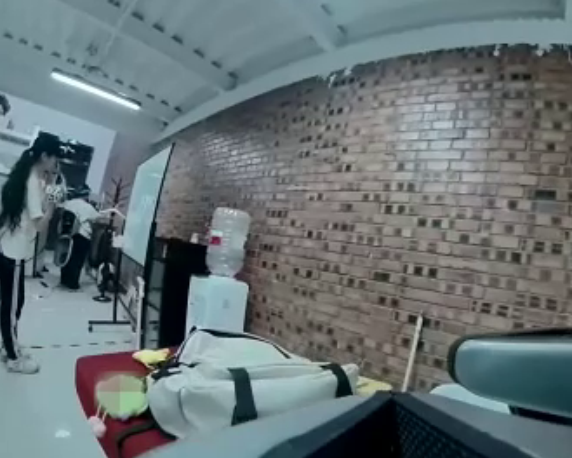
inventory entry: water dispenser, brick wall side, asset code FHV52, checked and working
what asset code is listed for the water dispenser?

the asset code listed is FHV52.

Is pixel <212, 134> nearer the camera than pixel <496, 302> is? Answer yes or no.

No

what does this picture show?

it shows an indoor workspace with a long brick wall, a whiteboard on a stand, a water dispenser, a light-coloured bag in the foreground and a couple of people off to the left.

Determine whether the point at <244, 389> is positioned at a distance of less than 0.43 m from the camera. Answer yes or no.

Yes

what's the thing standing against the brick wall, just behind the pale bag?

it's a white water dispenser with a big clear bottle on top.

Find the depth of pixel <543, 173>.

The camera sees pixel <543, 173> at a depth of 0.77 m.

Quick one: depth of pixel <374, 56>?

From where the picture was taken, pixel <374, 56> is about 1.60 m away.

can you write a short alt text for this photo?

a wide-angle view of a room with a brick wall, a pale bag on a red surface, a water cooler and people standing at the left.

